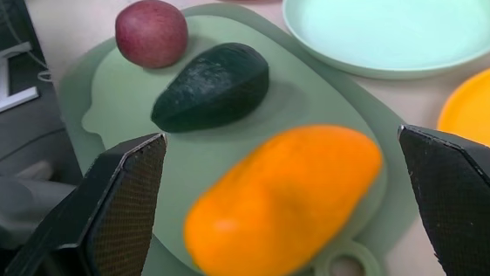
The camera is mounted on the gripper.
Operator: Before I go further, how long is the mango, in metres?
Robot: Approx. 0.108 meters.
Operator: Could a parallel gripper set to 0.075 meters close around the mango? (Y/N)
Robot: Y.
